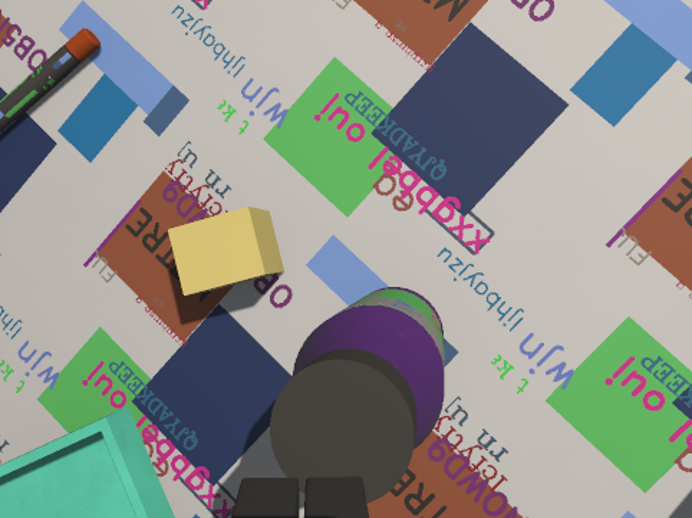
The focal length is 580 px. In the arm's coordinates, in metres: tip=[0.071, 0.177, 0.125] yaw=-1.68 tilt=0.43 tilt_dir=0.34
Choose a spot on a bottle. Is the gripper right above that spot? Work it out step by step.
Bottle: at (362, 392)
Spot straight below the gripper: (332, 447)
Gap right in the picture ≈ 0.006 m
Gap up in the picture ≈ 0.012 m
Picture right, in the arm's axes = (cos(yaw), sin(yaw)) = (cos(-1.68), sin(-1.68)) = (-0.109, -0.994)
Picture up, in the arm's axes = (-sin(yaw), cos(yaw)) = (0.994, -0.109)
Move = gap right × picture right + gap up × picture up = 0.006 × (-0.109, -0.994) + 0.012 × (0.994, -0.109) = (0.011, -0.007) m
Goal = tip + move = (0.071, 0.177) + (0.011, -0.007) = (0.082, 0.170) m
Distance to move = √(0.011² + (-0.007)²) = 0.013 m
Lined up (within 0.02 m)? 0.013 < 0.02, so yes
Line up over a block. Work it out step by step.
Block: at (226, 250)
Spot straight below the gripper: (332, 447)
Gap right in the picture ≈ -0.064 m
Gap up in the picture ≈ 0.040 m
Picture right, in the arm's axes = (cos(yaw), sin(yaw)) = (cos(-1.68), sin(-1.68)) = (-0.109, -0.994)
Picture up, in the arm's axes = (-sin(yaw), cos(yaw)) = (0.994, -0.109)
Move = gap right × picture right + gap up × picture up = -0.064 × (-0.109, -0.994) + 0.040 × (0.994, -0.109) = (0.047, 0.059) m
Goal = tip + move = (0.071, 0.177) + (0.047, 0.059) = (0.118, 0.236) m
Distance to move = √(0.047² + 0.059²) = 0.075 m
Lined up to begin with (within 0.02 m)? 0.075 ≥ 0.02, so no
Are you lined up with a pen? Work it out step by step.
Pen: at (38, 85)
Spot straight below the gripper: (332, 447)
Gap right in the picture ≈ -0.164 m
Gap up in the picture ≈ 0.116 m
Picture right, in the arm's axes = (cos(yaw), sin(yaw)) = (cos(-1.68), sin(-1.68)) = (-0.109, -0.994)
Picture up, in the arm's axes = (-sin(yaw), cos(yaw)) = (0.994, -0.109)
Move = gap right × picture right + gap up × picture up = -0.164 × (-0.109, -0.994) + 0.116 × (0.994, -0.109) = (0.133, 0.150) m
Goal = tip + move = (0.071, 0.177) + (0.133, 0.150) = (0.204, 0.327) m
Distance to move = √(0.133² + 0.150²) = 0.200 m
Lined up (within 0.02 m)? 0.200 ≥ 0.02, so no
